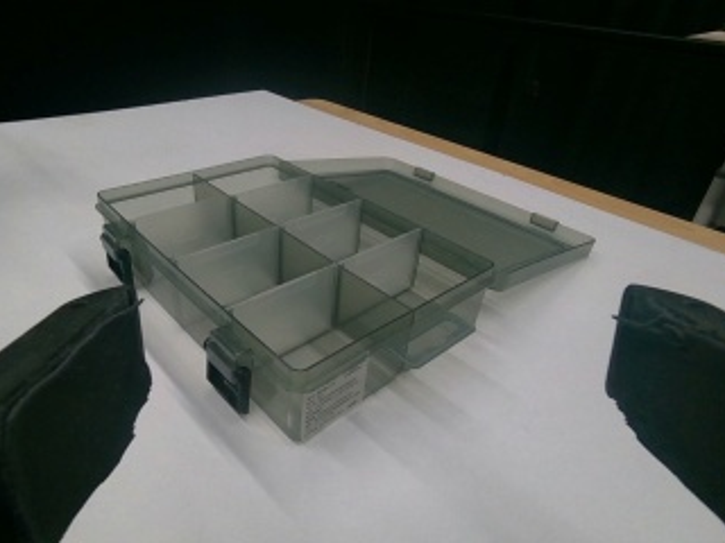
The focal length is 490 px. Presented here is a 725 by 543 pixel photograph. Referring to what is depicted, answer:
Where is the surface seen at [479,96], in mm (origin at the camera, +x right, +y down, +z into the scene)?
(337, -512, 1457)

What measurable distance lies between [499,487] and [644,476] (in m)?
0.061

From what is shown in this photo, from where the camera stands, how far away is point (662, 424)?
78 millimetres

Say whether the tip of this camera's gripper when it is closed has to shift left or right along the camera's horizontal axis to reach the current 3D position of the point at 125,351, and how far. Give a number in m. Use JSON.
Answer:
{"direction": "left", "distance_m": 0.040}

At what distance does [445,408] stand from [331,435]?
0.175ft

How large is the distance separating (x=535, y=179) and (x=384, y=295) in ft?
1.176

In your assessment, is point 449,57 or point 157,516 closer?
point 157,516

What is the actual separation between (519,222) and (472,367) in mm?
173

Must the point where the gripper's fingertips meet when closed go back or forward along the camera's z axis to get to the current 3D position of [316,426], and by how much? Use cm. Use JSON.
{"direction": "forward", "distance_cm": 8.2}

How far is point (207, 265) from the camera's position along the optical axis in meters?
0.239

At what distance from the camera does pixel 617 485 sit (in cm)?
19.6

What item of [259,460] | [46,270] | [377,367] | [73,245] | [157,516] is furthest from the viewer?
[73,245]

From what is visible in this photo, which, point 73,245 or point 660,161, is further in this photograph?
point 660,161

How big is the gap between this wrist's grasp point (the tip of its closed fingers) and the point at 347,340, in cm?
14.0

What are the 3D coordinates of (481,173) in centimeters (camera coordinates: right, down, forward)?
(11.4, -9.6, 48.6)

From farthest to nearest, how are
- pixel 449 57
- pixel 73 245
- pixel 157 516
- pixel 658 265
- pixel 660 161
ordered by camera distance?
pixel 660 161, pixel 449 57, pixel 658 265, pixel 73 245, pixel 157 516

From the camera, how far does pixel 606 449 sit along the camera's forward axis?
0.211 metres

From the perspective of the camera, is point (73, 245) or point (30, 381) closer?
point (30, 381)

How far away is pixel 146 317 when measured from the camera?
25.0cm

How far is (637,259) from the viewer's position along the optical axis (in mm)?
361

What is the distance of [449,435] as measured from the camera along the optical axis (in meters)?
0.207

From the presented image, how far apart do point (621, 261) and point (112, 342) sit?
14.01 inches

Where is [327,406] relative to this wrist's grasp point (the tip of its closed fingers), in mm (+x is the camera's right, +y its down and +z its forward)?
(-15, 45, 81)

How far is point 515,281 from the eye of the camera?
11.58 inches

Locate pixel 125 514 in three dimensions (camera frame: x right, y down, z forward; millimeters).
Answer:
(-81, 83, 161)

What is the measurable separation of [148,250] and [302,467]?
0.422 ft

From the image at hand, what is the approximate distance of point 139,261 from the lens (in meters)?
0.254
